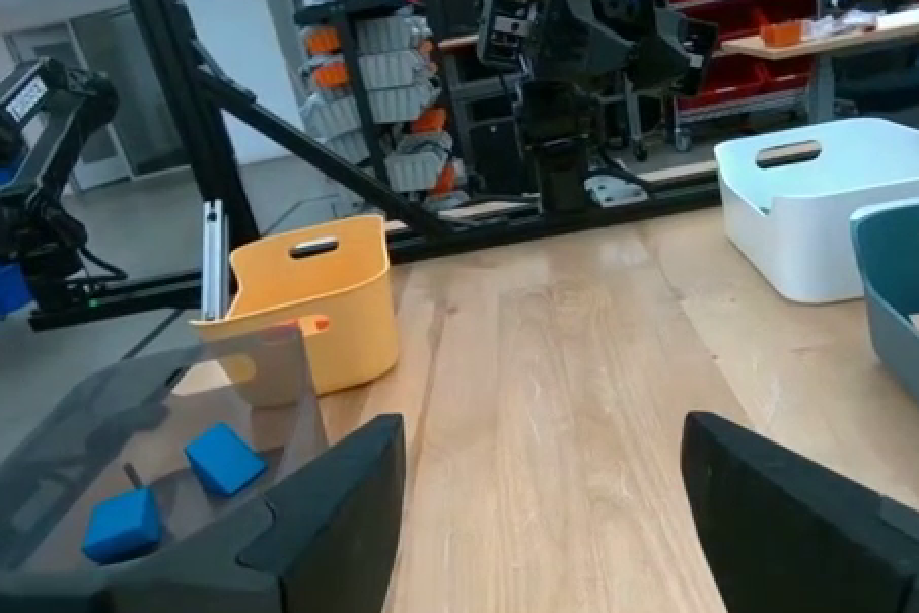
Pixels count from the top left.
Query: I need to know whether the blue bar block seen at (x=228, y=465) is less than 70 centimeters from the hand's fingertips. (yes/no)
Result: Yes
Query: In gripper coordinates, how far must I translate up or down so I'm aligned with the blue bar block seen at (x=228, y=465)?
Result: 15.5 centimeters down
